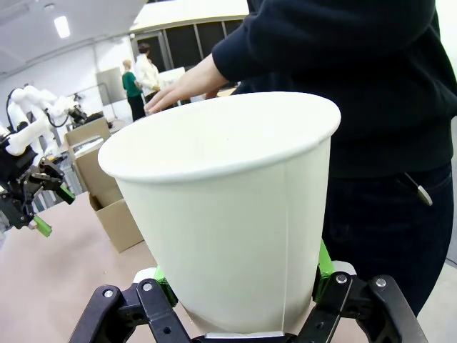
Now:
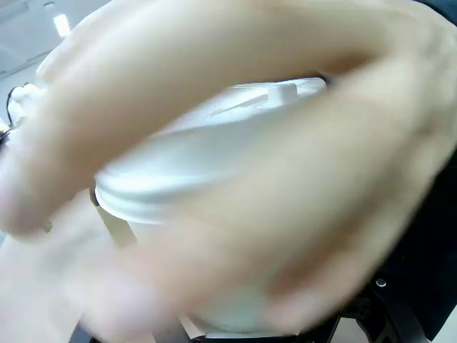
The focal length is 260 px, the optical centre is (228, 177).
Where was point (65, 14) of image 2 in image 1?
[65, 16]
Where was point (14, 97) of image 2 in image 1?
[14, 98]
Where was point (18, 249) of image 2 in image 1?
[17, 252]
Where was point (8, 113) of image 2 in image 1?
[8, 115]
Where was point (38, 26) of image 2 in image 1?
[38, 28]
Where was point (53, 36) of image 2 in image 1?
[53, 38]
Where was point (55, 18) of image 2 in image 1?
[55, 20]
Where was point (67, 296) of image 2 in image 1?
[67, 300]
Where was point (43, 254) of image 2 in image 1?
[43, 257]
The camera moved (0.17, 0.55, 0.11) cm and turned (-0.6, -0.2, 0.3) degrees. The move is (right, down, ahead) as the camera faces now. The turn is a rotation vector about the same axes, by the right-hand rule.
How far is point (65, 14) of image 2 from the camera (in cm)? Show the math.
In image 1: (65, 16)
Lens distortion: too large to triangulate
Estimated depth ≈ 293.7 cm
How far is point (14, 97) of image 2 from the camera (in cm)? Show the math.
In image 1: (14, 98)
Lens distortion: too large to triangulate
Estimated depth ≈ 142.8 cm
